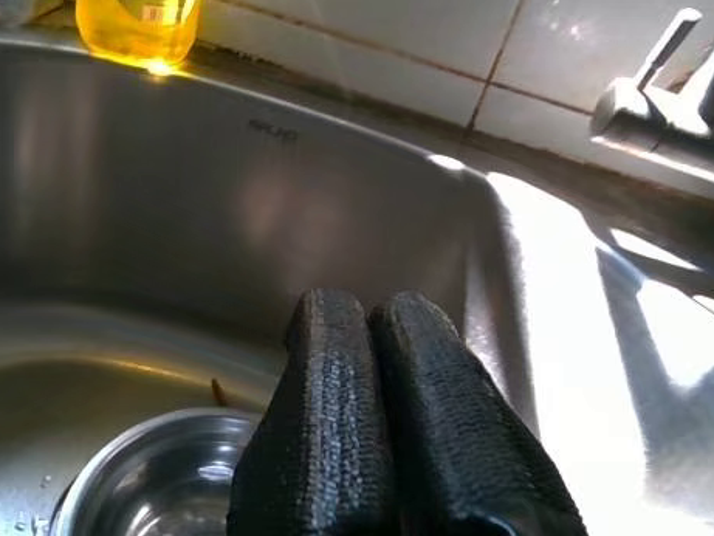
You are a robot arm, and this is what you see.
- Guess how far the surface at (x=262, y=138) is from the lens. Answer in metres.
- It's roughly 0.38 metres from the lens.
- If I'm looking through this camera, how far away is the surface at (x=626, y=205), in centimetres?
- 39 centimetres or so.
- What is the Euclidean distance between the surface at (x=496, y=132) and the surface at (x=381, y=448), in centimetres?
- Somewhere around 39 centimetres.
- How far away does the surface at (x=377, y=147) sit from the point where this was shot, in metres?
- 0.37 metres, roughly.
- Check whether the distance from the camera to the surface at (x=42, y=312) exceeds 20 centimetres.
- yes
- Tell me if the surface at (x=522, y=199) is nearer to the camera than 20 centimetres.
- no
